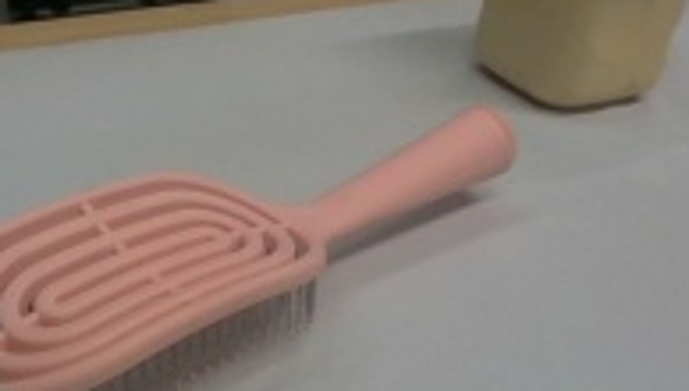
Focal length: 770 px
the spot at 133,72 distance to camera: 41.1 cm.
range to the hairbrush at 158,264: 21.7 cm.
distance camera to the spot at 104,321: 19.4 cm.
lens-to-spot at 161,279 distance: 21.2 cm.
